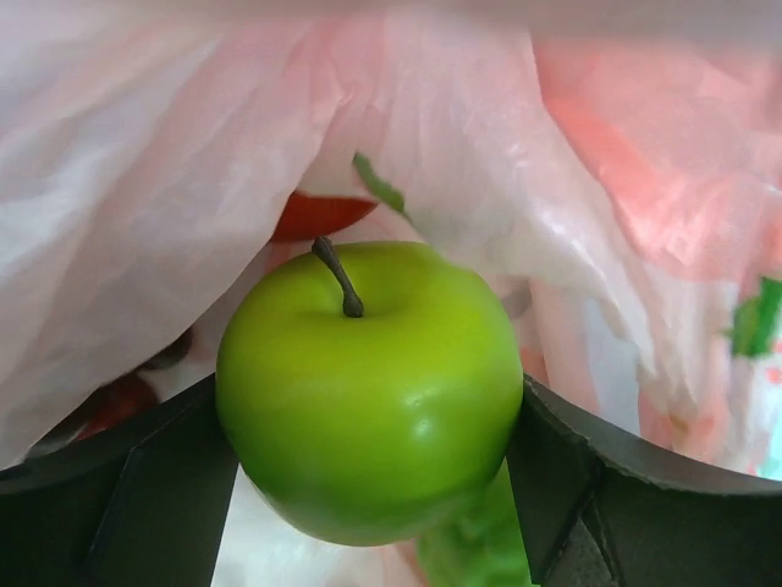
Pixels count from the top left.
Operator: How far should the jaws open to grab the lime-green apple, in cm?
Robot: 6.9 cm
